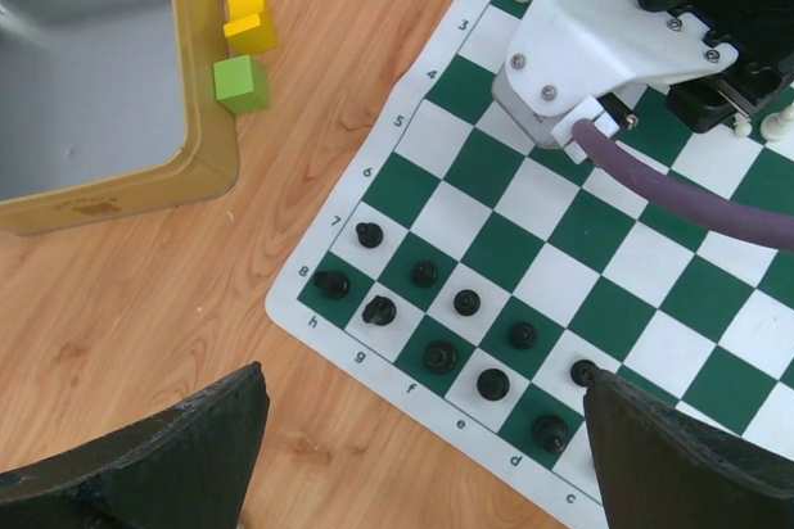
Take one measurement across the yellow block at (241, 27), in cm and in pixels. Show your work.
True span ≈ 3.0 cm
Opposite edges: (224, 27), (273, 27)
Span in pixels = 273 - 224 = 49 px
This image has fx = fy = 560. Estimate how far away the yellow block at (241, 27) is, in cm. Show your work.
Distance = focal length · true span / span in pixels = 560 · 3.0 / 49 = 34.3 cm
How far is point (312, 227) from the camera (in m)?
0.353
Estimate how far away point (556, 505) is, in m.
0.315
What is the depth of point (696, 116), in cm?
22.3
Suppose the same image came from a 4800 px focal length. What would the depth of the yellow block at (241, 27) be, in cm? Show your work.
Distance = focal length · true span / span in pixels = 4800 · 3.0 / 49 = 293.9 cm
